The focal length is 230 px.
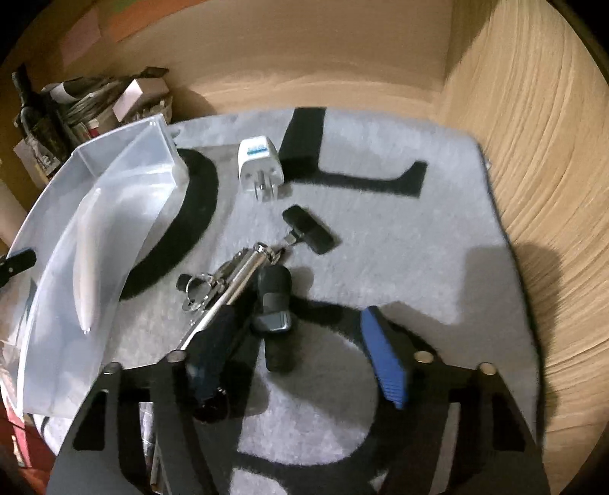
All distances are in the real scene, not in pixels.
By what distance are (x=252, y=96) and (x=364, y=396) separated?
1.273 feet

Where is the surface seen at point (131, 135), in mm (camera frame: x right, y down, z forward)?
(-164, -116, 166)

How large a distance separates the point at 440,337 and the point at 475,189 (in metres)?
0.146

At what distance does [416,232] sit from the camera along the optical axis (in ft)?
0.516

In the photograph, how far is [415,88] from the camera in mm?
246

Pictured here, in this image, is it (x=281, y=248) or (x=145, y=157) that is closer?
(x=281, y=248)

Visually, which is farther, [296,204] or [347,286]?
[296,204]

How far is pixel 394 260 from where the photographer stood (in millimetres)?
146

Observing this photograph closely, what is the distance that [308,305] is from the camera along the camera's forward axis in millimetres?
135

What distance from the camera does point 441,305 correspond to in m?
0.125

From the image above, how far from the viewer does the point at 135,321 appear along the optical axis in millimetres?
134

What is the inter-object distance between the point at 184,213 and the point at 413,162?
0.717 ft

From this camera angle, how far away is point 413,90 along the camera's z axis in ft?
0.818

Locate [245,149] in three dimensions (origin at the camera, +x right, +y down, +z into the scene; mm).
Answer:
(-42, -81, 168)

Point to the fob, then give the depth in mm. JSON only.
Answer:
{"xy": [274, 301], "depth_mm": 124}

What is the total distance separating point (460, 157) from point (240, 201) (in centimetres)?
21.4

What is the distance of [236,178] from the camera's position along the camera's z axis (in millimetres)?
204
